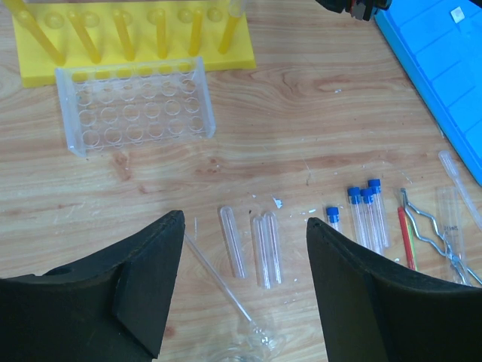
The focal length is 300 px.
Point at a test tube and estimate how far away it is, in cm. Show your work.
Position in the image: (375, 184)
Opposite edges: (373, 178), (388, 247)
Span in the image = √((388 − 373)² + (247 − 178)²) = 71 px
True span ≈ 8.5 cm
Depth = focal length × true span / span in the image = 300 × 8.5 / 71 = 35.9 cm
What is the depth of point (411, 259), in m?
0.356
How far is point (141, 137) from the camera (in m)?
0.300
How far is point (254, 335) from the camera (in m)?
0.307
